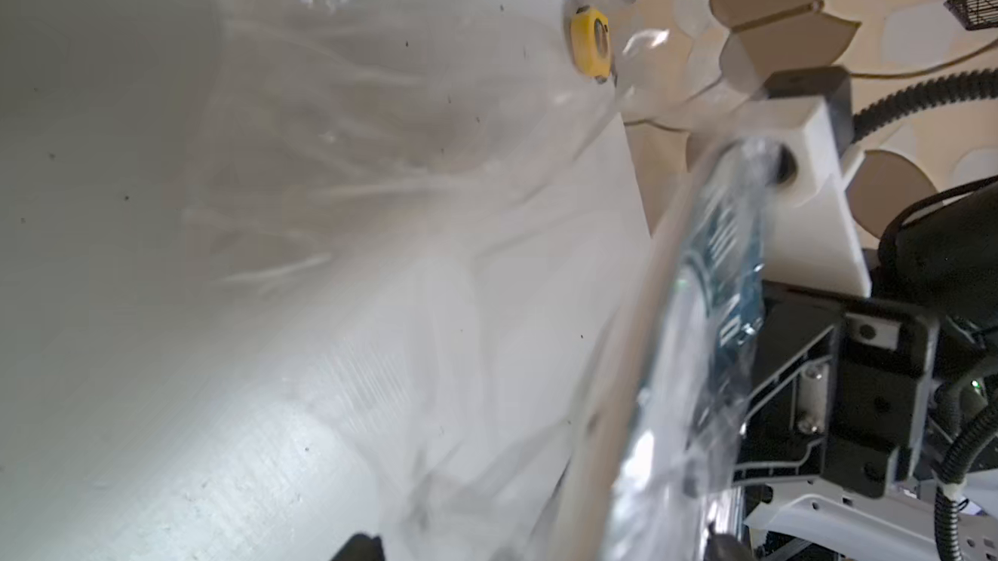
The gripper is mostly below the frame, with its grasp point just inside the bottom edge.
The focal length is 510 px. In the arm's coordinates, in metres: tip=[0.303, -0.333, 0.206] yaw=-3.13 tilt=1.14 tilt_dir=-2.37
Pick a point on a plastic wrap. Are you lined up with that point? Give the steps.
Plastic wrap: pixel (372, 137)
Where the gripper would land if lowered straight down: (139, 475)
Gap right in the picture ~ 0.085 m
Gap up in the picture ~ 0.161 m
Picture right, in the arm's axes = (cos(yaw), sin(yaw)) = (cos(-3.13), sin(-3.13)) = (-1.000, -0.012)
Picture up, in the arm's axes = (-sin(yaw), cos(yaw)) = (0.012, -1.000)
Move = gap right * picture right + gap up * picture up = 0.085 * (-1.000, -0.012) + 0.161 * (0.012, -1.000) = (-0.083, -0.162) m
New position = tip + move = (0.303, -0.333) + (-0.083, -0.162) = (0.220, -0.495) m
Length of the move = sqrt((-0.083)**2 + (-0.162)**2) = 0.182 m
Lined up (within 0.02 m)? 0.182 >= 0.02, so no
